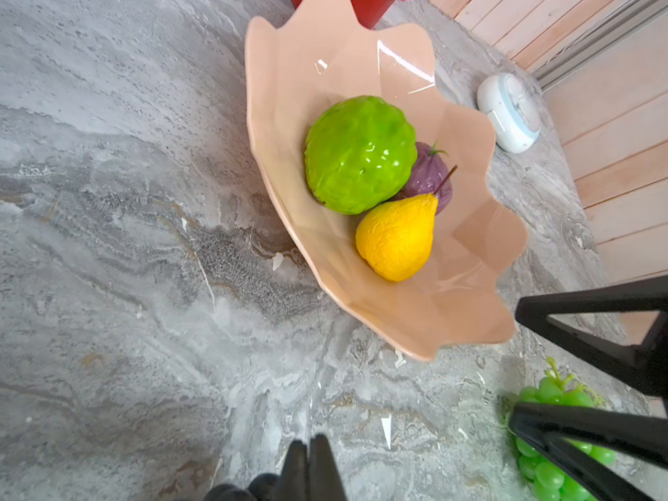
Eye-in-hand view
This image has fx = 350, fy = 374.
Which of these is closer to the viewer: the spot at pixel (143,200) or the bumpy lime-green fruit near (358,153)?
The spot at pixel (143,200), I think.
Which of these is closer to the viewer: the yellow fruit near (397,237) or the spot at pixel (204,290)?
The spot at pixel (204,290), I think.
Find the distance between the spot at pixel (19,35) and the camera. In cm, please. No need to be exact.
18 cm, roughly.
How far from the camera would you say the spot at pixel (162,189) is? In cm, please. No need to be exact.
20 cm, roughly.
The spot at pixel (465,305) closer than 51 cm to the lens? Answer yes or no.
yes
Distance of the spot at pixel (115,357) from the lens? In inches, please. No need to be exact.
It's about 6 in away.
